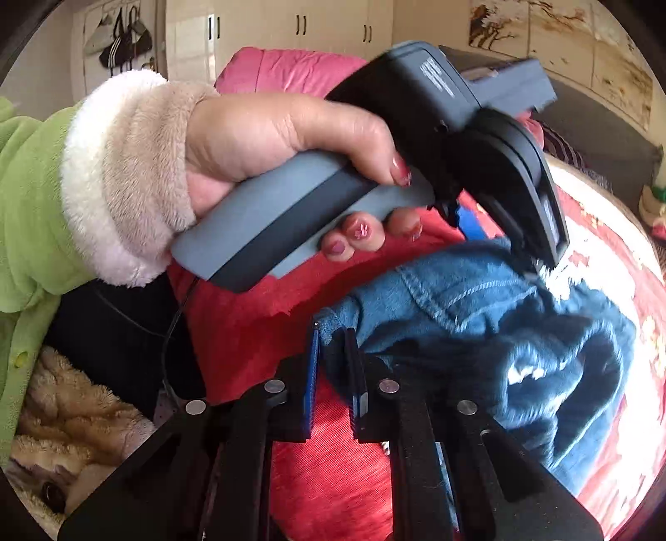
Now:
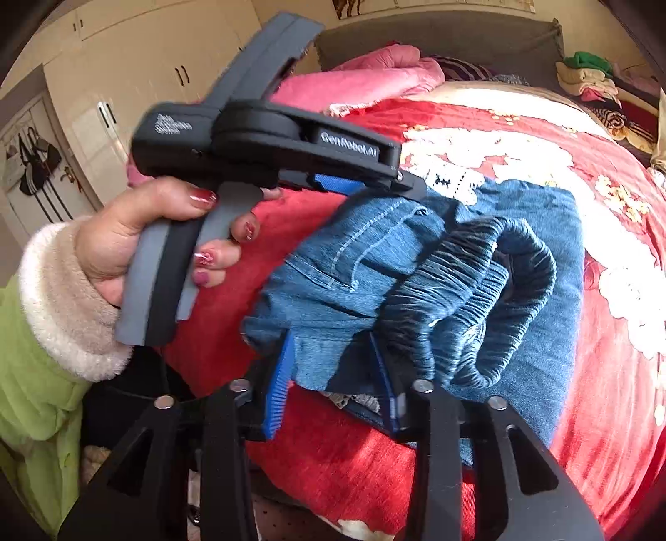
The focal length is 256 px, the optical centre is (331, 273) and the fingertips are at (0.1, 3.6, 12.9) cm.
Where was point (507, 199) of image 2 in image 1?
[592, 307]
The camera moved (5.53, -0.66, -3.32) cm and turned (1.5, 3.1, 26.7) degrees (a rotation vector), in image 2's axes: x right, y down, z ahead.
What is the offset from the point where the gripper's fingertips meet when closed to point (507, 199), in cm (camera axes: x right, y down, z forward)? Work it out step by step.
In image 1: (592, 307)
Lens distortion: too large to triangulate
Estimated depth: about 16.9 cm
Right of the camera: about 14.7 cm
Down from the camera: about -6.2 cm
From the fingertips = (right, down, depth) - fingertips = (14.7, -6.2, 16.9) - (0.1, 3.6, 12.9) = (14.6, -9.8, 4.0) cm
Is that point where the fingertips would close? no
